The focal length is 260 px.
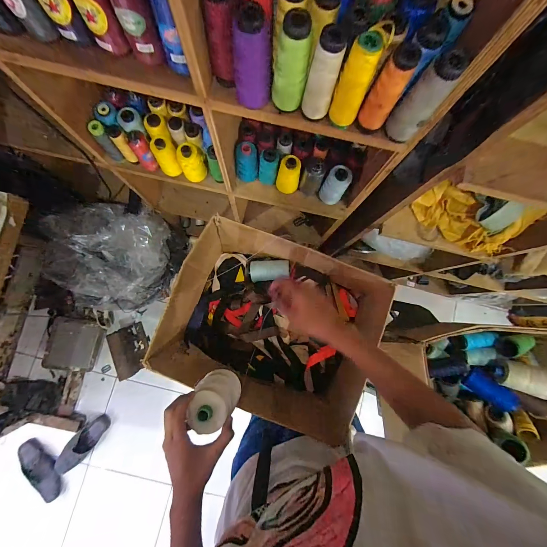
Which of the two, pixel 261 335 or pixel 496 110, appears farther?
pixel 261 335

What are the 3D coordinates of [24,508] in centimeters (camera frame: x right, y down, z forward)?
(-112.5, 106.4, 116.6)

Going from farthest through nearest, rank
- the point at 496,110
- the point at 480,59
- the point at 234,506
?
1. the point at 234,506
2. the point at 496,110
3. the point at 480,59

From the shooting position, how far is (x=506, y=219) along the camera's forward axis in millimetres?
605

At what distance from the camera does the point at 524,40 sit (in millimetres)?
290

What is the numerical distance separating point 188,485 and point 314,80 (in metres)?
0.592

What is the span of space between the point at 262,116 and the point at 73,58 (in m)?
0.309

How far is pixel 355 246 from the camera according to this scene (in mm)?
1057

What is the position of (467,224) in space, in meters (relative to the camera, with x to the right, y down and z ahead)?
(0.545, -0.139, 0.724)

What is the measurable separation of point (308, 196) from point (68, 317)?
1.278 m

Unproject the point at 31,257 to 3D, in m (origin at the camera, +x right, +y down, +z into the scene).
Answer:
(-1.071, -0.069, 1.137)

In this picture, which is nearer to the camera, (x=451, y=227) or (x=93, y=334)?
(x=451, y=227)

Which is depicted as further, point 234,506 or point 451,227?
point 451,227

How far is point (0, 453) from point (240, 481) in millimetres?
1399

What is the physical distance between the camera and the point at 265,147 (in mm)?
629

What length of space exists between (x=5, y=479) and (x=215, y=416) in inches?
60.00

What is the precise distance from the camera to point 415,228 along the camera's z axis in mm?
754

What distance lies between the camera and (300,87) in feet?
1.163

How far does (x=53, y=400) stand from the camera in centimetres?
121.8

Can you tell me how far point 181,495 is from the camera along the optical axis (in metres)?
0.377

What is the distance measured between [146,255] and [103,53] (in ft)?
2.385

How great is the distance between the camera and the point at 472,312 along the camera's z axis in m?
1.405

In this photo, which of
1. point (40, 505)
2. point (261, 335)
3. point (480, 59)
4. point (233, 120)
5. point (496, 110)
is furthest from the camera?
point (40, 505)
